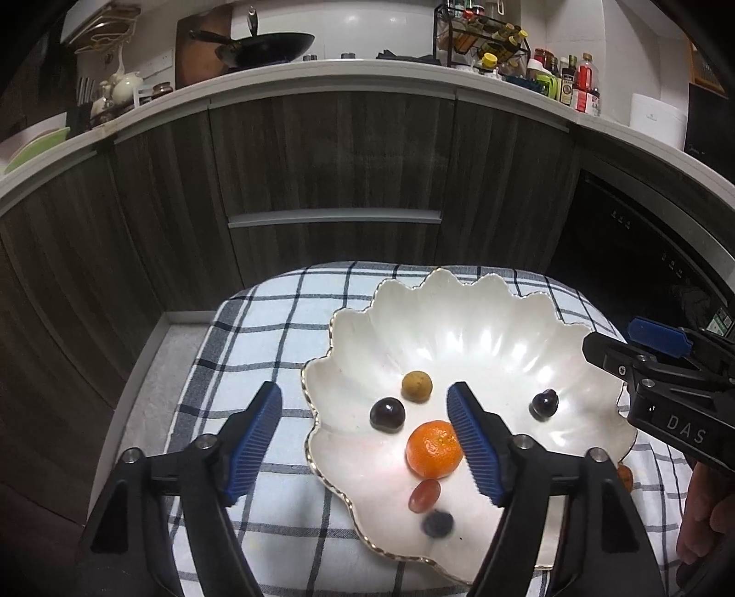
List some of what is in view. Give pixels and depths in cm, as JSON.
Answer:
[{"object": "blueberry", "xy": [438, 524], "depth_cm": 15.7}, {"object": "shell-shaped dish", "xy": [483, 322], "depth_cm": 28.8}, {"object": "red grape", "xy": [424, 495], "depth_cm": 16.7}, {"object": "dark cherry", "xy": [387, 416], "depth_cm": 20.9}, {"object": "small tan fruit", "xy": [417, 387], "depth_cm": 23.4}, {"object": "mandarin", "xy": [434, 449], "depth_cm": 17.6}]

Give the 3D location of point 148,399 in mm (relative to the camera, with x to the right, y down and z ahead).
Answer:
(-720, 289, 706)

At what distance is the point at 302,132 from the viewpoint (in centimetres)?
54.8

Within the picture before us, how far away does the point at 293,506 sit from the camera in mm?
174

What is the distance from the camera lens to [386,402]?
0.216 m

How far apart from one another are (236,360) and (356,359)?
0.430 feet

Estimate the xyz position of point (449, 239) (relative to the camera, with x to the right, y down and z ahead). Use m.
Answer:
(0.241, -0.211, 0.762)

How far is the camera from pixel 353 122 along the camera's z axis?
54.0 centimetres

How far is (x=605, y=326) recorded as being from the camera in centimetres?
31.3

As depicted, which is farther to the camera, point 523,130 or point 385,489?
point 523,130

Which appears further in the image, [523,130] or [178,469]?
[523,130]

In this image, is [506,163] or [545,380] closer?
[545,380]

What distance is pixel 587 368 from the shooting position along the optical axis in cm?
21.4

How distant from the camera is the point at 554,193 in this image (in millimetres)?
644

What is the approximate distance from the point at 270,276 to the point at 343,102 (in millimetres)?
538

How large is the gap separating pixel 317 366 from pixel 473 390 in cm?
15.3

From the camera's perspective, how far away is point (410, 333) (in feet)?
0.916

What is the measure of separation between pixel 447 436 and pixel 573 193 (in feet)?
2.662
